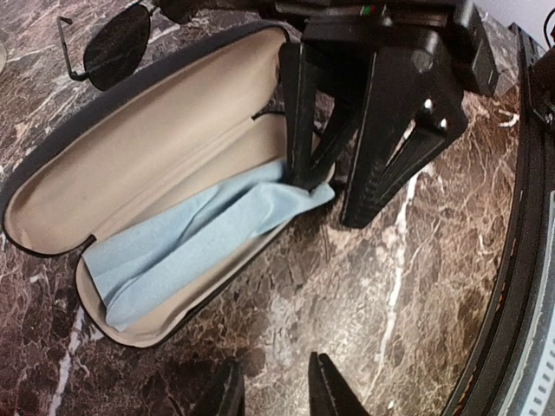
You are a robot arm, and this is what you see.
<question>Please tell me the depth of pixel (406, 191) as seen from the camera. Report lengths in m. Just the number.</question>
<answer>0.187</answer>
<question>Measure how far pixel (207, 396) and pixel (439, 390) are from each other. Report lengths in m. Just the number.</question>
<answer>0.160</answer>
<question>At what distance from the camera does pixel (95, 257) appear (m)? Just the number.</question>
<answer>0.125</answer>
